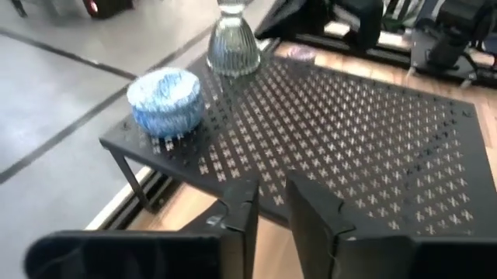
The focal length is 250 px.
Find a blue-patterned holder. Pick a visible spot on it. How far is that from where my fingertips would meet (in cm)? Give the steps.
Where the fingertips would meet: pixel (273, 186), depth ≈ 11.0 cm
Blue-patterned holder: pixel (165, 96), depth ≈ 20.4 cm
Forward = object depth - fingertip depth = 20.4 - 11.0 = 9.4 cm
Right of the fingertips ≈ -7.9 cm
Down from the fingertips ≈ -5.7 cm
Distance = √(forward² + right² + down²) = √(9.4² + (-7.9)² + (-5.7)²) = 13.5 cm
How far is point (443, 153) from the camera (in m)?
0.22
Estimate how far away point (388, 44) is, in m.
0.62
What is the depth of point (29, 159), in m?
1.42
